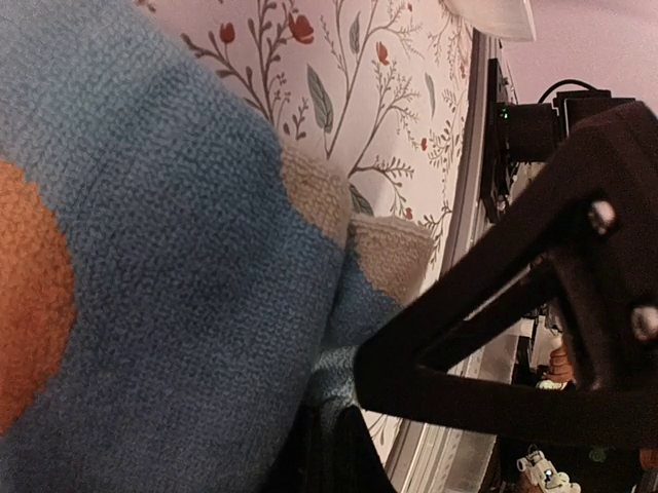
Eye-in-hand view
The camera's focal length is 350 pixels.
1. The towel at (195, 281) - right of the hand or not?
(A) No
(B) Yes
A
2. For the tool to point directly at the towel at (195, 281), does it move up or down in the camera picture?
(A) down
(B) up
B
